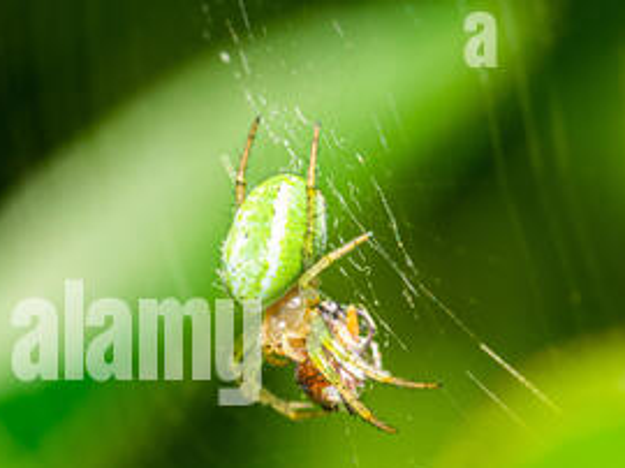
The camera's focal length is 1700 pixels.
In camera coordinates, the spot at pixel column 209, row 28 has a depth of 6.4 centimetres.
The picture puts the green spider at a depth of 6.2 centimetres.
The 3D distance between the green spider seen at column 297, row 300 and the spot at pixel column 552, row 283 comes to 0.9 centimetres.
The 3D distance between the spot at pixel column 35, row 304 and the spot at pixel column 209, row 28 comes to 1.2 centimetres.
